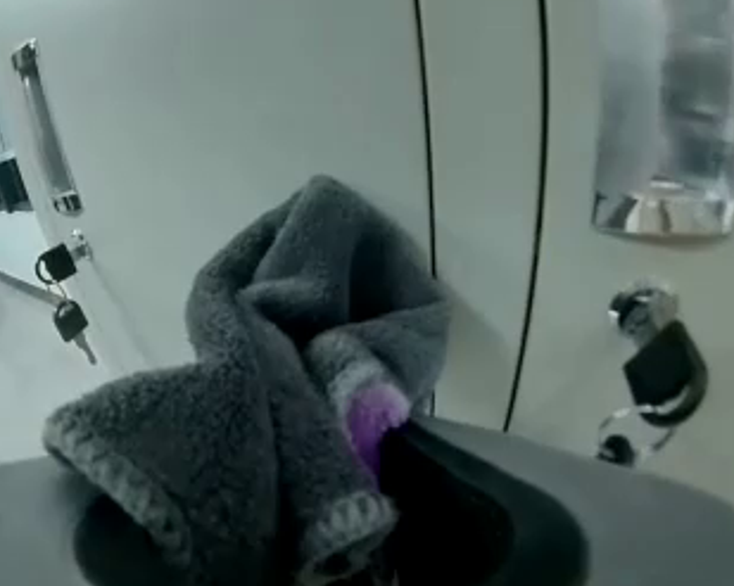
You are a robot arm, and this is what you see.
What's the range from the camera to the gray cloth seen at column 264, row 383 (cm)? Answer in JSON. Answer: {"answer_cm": 8.0}
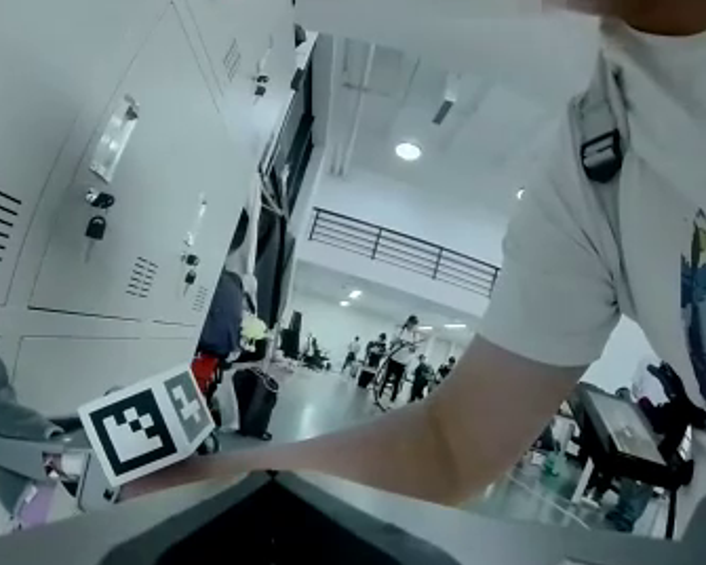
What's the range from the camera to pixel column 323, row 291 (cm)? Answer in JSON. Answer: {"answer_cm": 648.9}
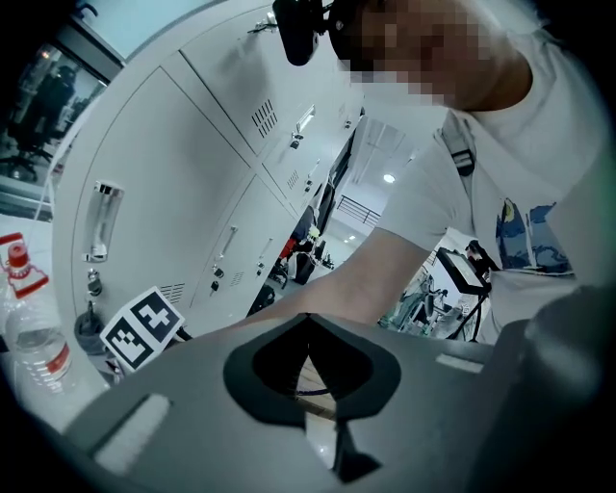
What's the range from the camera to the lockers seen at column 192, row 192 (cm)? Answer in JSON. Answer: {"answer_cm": 20.3}
